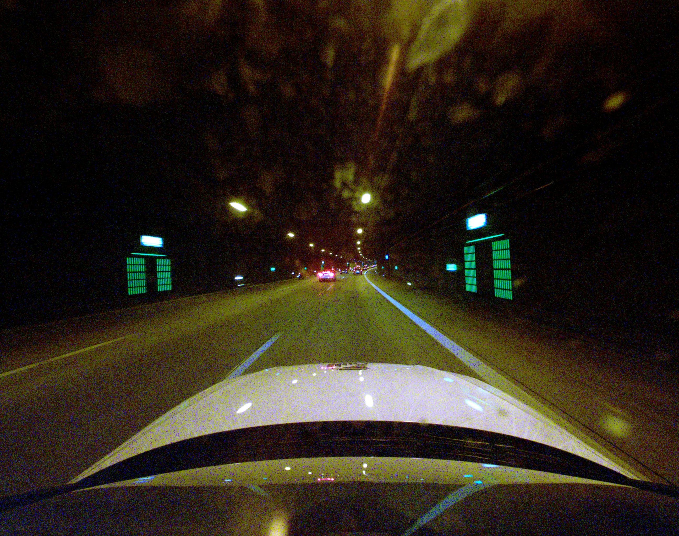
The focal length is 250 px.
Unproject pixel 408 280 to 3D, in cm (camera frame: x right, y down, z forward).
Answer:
(645, 138, 2558)

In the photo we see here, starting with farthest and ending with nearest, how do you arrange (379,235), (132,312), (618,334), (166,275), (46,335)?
(379,235), (166,275), (132,312), (46,335), (618,334)

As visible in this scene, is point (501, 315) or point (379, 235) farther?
point (379, 235)

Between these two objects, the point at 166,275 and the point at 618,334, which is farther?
the point at 166,275

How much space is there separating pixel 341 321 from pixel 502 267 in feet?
21.2

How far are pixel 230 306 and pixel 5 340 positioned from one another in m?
5.58

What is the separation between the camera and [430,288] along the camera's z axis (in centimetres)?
1612

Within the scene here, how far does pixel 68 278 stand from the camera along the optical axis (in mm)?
9468

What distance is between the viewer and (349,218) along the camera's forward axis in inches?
734

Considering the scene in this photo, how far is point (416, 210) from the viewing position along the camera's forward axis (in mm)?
17029

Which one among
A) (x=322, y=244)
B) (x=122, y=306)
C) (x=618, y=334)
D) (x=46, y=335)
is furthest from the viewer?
(x=322, y=244)

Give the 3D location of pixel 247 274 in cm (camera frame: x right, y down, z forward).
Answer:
(-970, 77, 2536)

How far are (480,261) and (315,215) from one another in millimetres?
10178

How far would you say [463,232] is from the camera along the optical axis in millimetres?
12490

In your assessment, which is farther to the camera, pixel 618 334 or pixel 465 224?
pixel 465 224

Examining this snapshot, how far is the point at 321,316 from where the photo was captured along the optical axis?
318 inches

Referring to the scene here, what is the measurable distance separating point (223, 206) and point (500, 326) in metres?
13.5

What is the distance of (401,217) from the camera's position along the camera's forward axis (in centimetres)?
1921

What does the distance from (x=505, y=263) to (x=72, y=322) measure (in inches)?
552

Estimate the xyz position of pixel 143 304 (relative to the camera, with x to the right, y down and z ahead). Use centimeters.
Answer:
(-864, 163, 1094)

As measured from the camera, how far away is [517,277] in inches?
335

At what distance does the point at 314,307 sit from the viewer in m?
9.92

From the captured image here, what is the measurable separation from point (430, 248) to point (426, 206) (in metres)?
3.26
